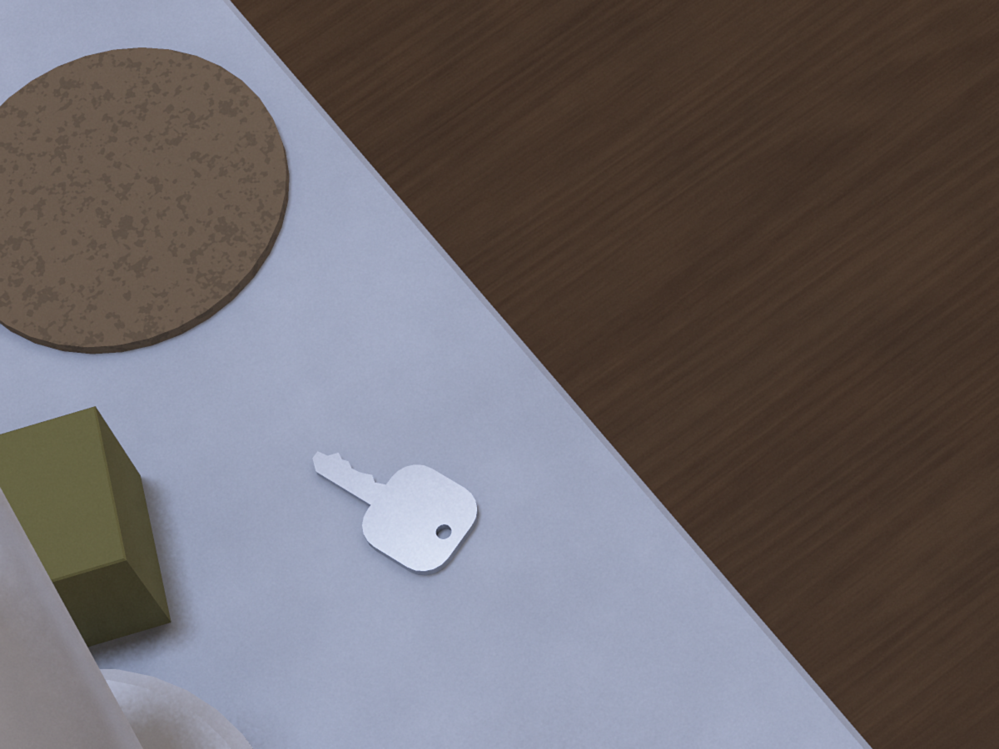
Out of the surface at <542, 306> and the key @ <408, 512>, which one is the farther away?
Answer:
The surface at <542, 306> is the farther one.
I need to know which is nearer the camera, the surface at <397, 86> or the surface at <361, 559>.
Answer:
The closer one is the surface at <361, 559>.
Quick one: depth of the coaster @ <133, 199> (centimetres)?
Answer:
64.3 centimetres, roughly.
Estimate the distance between the camera and the surface at <688, 635>. Use centimetres.
Answer:
57.0 centimetres from the camera.
Okay, the surface at <221, 275> versus the surface at <325, 105>: which one's closer to the camera?
Answer:
Pretty sure it's the surface at <221, 275>.
How distant is the coaster @ <133, 199> from the key @ <408, 512> (centimetres)?
Answer:
My estimate is 12.3 centimetres.
